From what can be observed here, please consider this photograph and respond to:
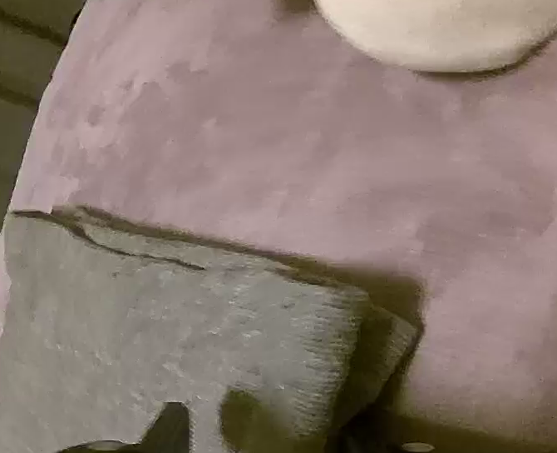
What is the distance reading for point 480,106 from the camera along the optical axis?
170mm

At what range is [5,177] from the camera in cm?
108.6

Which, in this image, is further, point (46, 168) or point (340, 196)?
point (46, 168)

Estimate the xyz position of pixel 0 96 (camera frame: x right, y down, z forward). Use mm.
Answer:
(-523, -255, 1068)

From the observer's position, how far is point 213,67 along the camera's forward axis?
29.7cm

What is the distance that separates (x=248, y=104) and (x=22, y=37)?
995mm

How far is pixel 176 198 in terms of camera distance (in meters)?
0.273

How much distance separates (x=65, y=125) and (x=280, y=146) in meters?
0.267

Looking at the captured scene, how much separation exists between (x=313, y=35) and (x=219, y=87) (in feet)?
0.198

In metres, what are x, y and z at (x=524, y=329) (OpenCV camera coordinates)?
(0.058, 0.023, 0.137)

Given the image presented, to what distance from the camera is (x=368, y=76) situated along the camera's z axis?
211mm

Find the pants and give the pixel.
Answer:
(165, 326)

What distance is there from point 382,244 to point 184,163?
0.427 feet

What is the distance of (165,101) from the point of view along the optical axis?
323 millimetres

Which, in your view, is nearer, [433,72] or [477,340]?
[477,340]

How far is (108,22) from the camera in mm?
468

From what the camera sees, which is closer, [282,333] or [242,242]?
[282,333]

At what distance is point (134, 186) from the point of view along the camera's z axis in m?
0.311

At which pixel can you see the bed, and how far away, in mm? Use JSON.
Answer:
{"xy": [539, 208], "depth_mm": 145}
